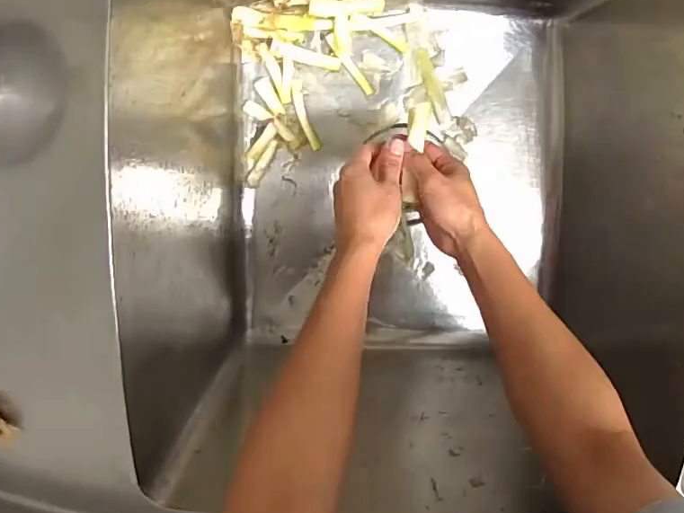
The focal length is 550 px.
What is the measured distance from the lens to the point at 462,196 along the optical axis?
464 millimetres

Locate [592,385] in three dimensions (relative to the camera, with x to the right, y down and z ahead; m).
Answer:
(0.173, 0.090, 0.347)

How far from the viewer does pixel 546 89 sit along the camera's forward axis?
2.057 ft

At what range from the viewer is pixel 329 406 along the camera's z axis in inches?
14.02

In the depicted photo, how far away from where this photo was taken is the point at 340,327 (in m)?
0.40

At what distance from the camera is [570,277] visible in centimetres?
62.8

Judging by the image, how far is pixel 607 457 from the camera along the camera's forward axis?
313mm

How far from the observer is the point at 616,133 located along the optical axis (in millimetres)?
497

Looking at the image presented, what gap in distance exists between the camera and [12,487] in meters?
0.37

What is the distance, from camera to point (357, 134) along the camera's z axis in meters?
0.66
